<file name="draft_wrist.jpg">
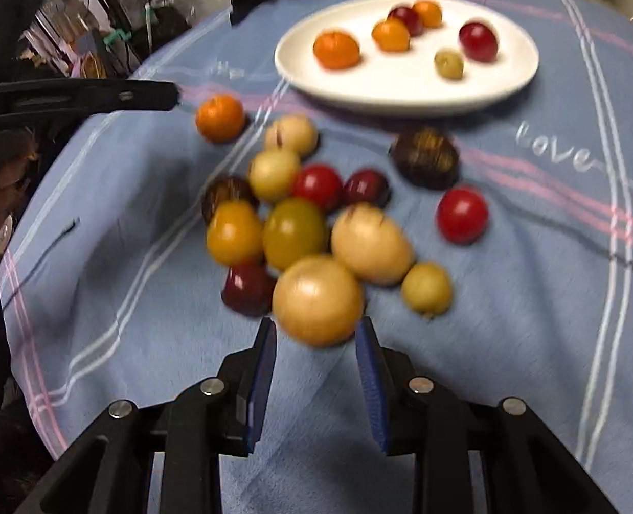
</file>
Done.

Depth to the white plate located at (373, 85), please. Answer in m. About 0.241m.
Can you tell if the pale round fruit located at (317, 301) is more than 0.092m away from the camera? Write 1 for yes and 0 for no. 1
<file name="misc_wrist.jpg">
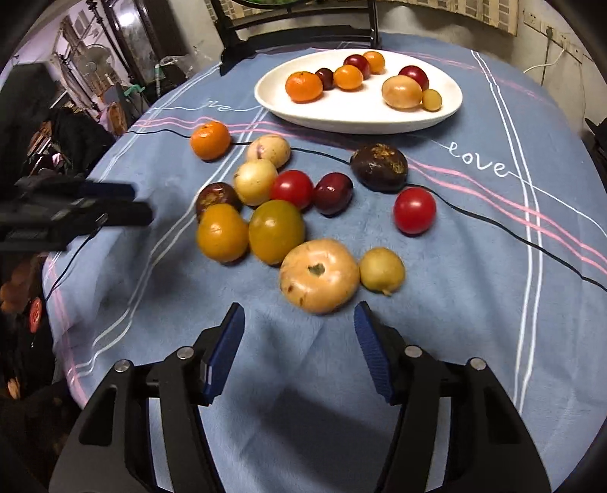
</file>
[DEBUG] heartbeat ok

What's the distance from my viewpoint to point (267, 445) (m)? About 0.102m.
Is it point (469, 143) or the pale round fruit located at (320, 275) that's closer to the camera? The pale round fruit located at (320, 275).
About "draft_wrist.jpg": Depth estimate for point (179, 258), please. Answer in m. About 0.216m.
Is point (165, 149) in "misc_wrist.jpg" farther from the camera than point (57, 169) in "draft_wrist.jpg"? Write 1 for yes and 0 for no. 0
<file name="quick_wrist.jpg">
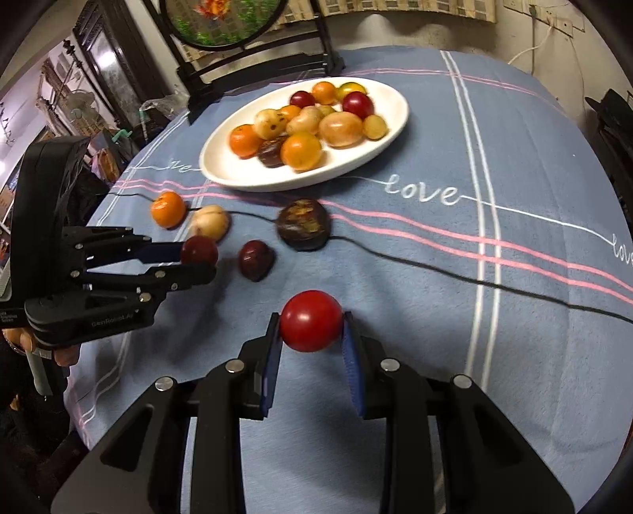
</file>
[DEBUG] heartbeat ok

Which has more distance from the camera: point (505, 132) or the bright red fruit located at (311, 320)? Point (505, 132).
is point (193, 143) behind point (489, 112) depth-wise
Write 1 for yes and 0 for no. 1
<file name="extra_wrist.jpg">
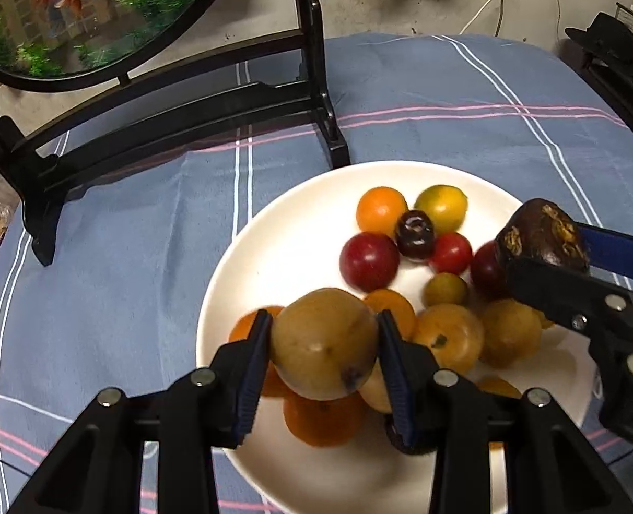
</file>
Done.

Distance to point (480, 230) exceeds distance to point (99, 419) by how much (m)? About 0.159m.
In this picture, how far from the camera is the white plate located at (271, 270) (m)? About 0.217m.
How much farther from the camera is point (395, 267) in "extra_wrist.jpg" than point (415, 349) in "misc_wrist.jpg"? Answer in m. 0.120m.
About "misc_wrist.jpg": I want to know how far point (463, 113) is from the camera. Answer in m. About 0.193m.
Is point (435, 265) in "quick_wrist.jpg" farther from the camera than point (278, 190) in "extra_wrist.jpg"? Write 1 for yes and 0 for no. 0
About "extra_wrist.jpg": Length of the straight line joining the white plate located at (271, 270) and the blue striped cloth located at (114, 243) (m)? About 0.163m.
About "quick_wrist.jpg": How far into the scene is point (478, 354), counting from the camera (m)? About 0.117m.
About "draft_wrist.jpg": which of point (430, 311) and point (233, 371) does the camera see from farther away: Point (430, 311).
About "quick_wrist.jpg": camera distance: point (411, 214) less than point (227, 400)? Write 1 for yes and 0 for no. 0
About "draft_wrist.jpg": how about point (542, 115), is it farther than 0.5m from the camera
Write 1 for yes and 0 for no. 0
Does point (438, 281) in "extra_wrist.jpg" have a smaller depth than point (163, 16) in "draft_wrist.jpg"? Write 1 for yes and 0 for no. 1
